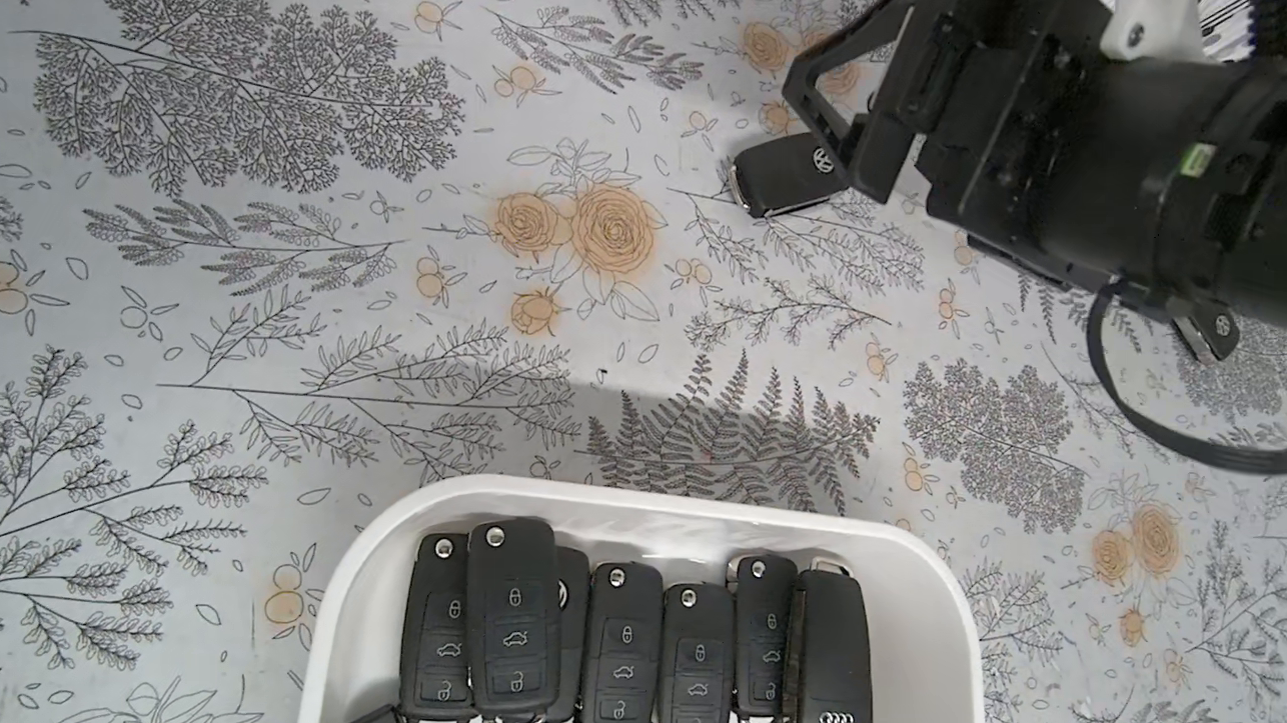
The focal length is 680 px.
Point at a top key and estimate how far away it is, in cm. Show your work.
Location: (511, 549)
Edge pixels: (467, 627), (558, 624)
Span in pixels = √((558 − 467)² + (627 − 624)²) = 91 px
Physical span ≈ 3.2 cm
Depth = focal length × physical span / span in pixels = 680 × 3.2 / 91 = 23.9 cm
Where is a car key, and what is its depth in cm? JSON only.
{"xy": [698, 611], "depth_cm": 28.4}
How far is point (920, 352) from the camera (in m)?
0.37
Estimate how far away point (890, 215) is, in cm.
37.8
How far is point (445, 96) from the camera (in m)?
0.30
